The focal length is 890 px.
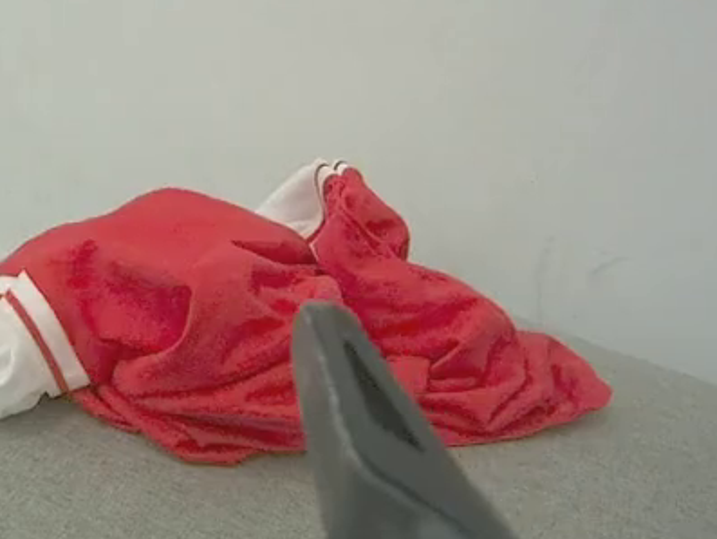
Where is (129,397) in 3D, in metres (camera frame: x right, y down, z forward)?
(-0.088, 0.050, 0.342)

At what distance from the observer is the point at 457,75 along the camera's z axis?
2.143 feet

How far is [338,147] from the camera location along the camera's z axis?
2.286ft

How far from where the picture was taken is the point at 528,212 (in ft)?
2.229

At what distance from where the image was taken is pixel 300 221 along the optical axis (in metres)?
0.455

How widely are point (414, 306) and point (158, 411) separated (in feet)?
0.419

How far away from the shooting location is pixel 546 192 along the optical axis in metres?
0.670

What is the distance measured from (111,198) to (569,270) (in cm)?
38.1

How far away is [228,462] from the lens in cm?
34.9

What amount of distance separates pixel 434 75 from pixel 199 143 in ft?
0.655

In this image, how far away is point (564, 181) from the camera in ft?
2.175

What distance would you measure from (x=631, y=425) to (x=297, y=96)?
358 millimetres

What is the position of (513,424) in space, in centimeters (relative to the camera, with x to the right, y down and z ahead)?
(6.3, 6.6, 41.4)

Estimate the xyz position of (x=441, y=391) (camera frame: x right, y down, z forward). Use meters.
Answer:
(0.033, 0.052, 0.404)

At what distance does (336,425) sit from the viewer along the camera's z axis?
8.8cm

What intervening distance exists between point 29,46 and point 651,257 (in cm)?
51.8

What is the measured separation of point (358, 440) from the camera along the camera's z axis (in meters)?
0.086
